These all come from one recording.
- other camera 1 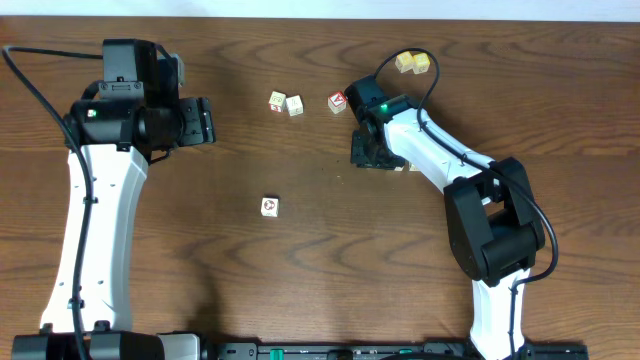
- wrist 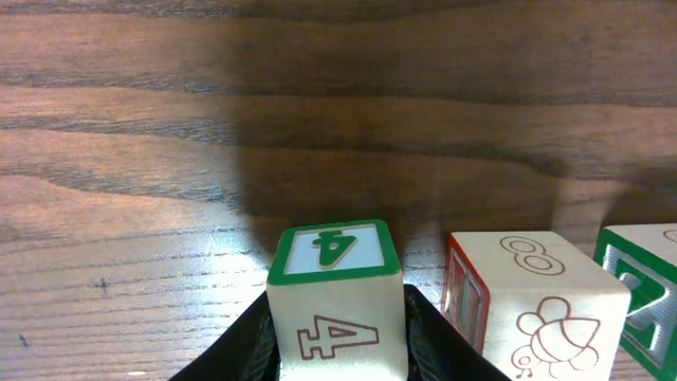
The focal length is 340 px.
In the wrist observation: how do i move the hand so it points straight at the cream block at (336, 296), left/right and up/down Just 0.001 m to the right and 0.020 m up.
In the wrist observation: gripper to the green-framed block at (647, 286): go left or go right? Should be right.
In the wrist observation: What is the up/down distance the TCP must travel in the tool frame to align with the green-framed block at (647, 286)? 0.014 m up in the wrist view.
